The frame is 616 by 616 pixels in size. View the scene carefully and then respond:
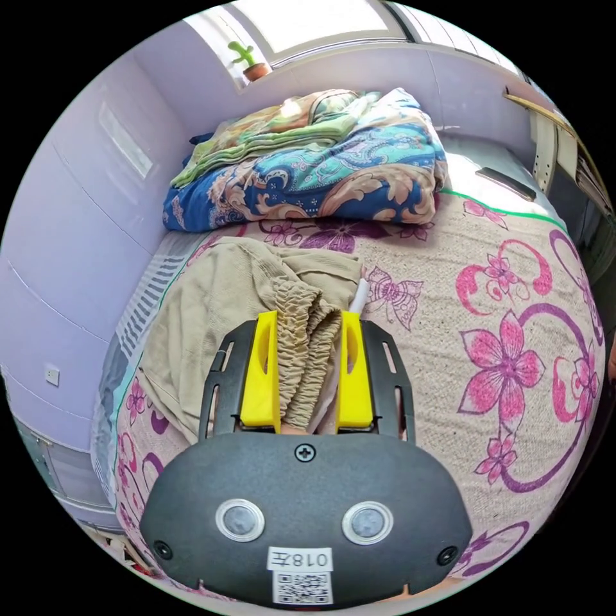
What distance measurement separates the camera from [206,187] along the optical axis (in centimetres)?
44.1

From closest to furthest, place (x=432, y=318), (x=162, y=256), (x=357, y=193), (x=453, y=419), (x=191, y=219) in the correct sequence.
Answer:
(x=453, y=419) < (x=432, y=318) < (x=357, y=193) < (x=191, y=219) < (x=162, y=256)

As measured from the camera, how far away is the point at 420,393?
6.56 inches

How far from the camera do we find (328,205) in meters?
0.304

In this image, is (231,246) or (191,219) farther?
(191,219)

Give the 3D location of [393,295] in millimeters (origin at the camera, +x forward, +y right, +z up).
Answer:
(235, 116, 25)

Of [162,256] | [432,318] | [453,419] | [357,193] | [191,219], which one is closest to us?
[453,419]

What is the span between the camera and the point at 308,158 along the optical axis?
0.924 ft

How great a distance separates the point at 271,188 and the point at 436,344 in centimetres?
41.6

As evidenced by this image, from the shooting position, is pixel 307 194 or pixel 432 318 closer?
pixel 432 318

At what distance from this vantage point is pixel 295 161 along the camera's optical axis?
292mm

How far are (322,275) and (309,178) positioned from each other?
0.209 m

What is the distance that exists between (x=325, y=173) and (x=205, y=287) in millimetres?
296

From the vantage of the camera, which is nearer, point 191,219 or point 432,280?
point 432,280

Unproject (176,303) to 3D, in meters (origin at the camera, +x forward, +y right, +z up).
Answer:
(0.288, -0.255, 0.018)

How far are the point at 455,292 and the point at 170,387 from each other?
47.2 centimetres

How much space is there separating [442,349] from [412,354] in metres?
0.038

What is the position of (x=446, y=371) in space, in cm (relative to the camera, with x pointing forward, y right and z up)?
(16.4, 15.6, -6.6)

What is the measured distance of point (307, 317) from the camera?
0.194 m

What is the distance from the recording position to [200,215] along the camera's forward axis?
0.509 metres

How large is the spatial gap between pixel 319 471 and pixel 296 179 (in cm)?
40.5

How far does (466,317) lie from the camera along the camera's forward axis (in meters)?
0.179

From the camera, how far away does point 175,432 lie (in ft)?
0.745
